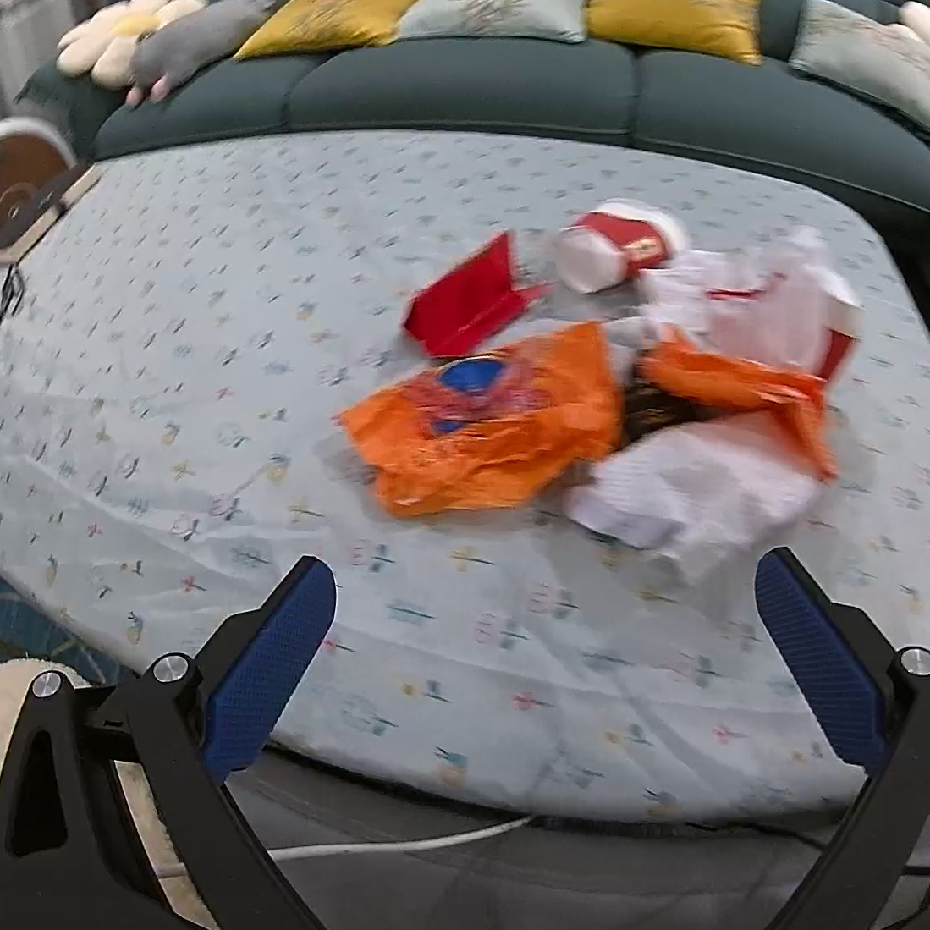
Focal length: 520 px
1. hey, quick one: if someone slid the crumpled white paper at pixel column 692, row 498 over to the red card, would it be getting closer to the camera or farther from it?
farther
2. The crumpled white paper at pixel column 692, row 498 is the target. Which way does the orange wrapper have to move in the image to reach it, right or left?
right
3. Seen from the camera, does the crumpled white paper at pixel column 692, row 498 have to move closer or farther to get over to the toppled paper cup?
farther
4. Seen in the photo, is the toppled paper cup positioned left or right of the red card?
right
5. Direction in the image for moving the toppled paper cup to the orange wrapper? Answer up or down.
down
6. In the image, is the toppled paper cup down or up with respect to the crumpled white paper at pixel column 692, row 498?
up
